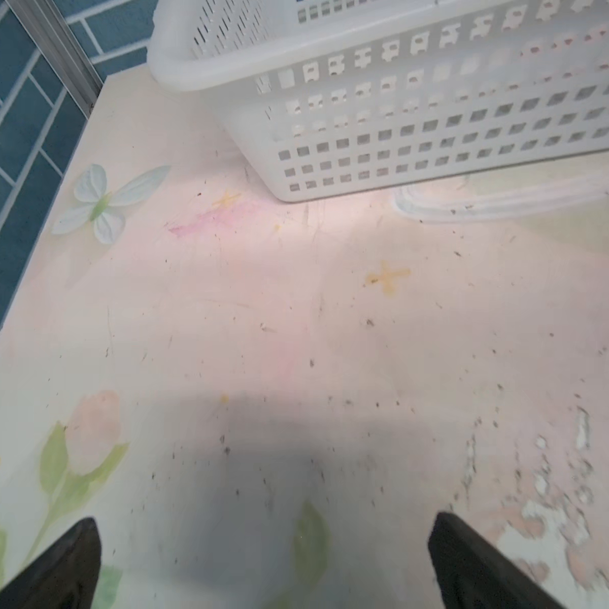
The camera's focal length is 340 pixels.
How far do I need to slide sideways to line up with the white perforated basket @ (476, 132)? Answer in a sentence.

The left/right gap between the gripper fingers and the white perforated basket @ (476, 132) measures 11.4 centimeters right.

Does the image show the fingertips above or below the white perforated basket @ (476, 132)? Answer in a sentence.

In the image, the fingertips are below the white perforated basket @ (476, 132).

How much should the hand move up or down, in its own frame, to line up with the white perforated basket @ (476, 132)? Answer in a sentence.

In the wrist camera image, the vertical offset of the white perforated basket @ (476, 132) from the gripper's pointing line is 9.5 centimeters up.

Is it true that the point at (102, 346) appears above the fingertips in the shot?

Yes.

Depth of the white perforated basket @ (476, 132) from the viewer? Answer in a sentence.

The camera is separated from the white perforated basket @ (476, 132) by 17.9 centimeters.

